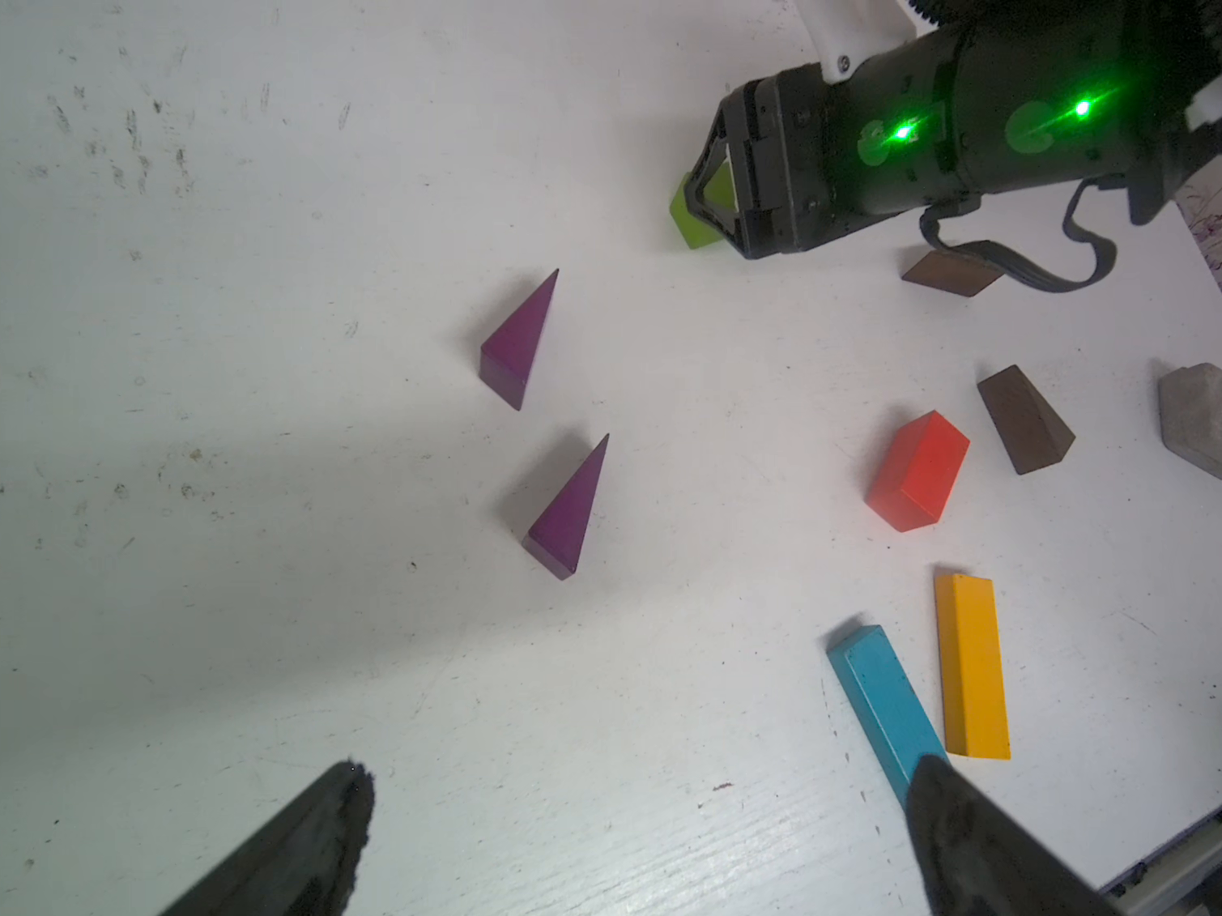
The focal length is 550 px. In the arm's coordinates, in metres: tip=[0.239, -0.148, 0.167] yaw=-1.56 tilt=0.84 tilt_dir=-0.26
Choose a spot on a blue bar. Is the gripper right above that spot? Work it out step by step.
Blue bar: pixel (867, 666)
Going straight down, the gripper lands at: (537, 722)
Gap right in the picture ≈ 0.165 m
Gap up in the picture ≈ 0.022 m
Picture right, in the arm's axes = (cos(yaw), sin(yaw)) = (cos(-1.56), sin(-1.56)) = (0.011, -1.000)
Picture up, in the arm's axes = (-sin(yaw), cos(yaw)) = (1.000, 0.011)
Move = gap right × picture right + gap up × picture up = 0.165 × (0.011, -1.000) + 0.022 × (1.000, 0.011) = (0.024, -0.165) m
New position = tip + move = (0.239, -0.148) + (0.024, -0.165) = (0.263, -0.313) m
Length of the move = √(0.024² + (-0.165)²) = 0.167 m
Lined up (within 0.02 m)? 0.167 ≥ 0.02, so no
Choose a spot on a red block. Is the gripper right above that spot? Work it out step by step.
Red block: pixel (921, 467)
Going straight down, the gripper lands at: (537, 722)
Gap right in the picture ≈ 0.202 m
Gap up in the picture ≈ 0.121 m
Picture right, in the arm's axes = (cos(yaw), sin(yaw)) = (cos(-1.56), sin(-1.56)) = (0.011, -1.000)
Picture up, in the arm's axes = (-sin(yaw), cos(yaw)) = (1.000, 0.011)
Move = gap right × picture right + gap up × picture up = 0.202 × (0.011, -1.000) + 0.121 × (1.000, 0.011) = (0.123, -0.201) m
New position = tip + move = (0.239, -0.148) + (0.123, -0.201) = (0.362, -0.349) m
Length of the move = √(0.123² + (-0.201)²) = 0.236 m
Lined up (within 0.02 m)? 0.236 ≥ 0.02, so no
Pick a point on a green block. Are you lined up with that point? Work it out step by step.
Green block: pixel (716, 193)
Going straight down, the gripper lands at: (537, 722)
Gap right in the picture ≈ 0.073 m
Gap up in the picture ≈ 0.242 m
Picture right, in the arm's axes = (cos(yaw), sin(yaw)) = (cos(-1.56), sin(-1.56)) = (0.011, -1.000)
Picture up, in the arm's axes = (-sin(yaw), cos(yaw)) = (1.000, 0.011)
Move = gap right × picture right + gap up × picture up = 0.073 × (0.011, -1.000) + 0.242 × (1.000, 0.011) = (0.243, -0.070) m
New position = tip + move = (0.239, -0.148) + (0.243, -0.070) = (0.482, -0.218) m
Length of the move = √(0.243² + (-0.070)²) = 0.253 m
Lined up (within 0.02 m)? 0.253 ≥ 0.02, so no
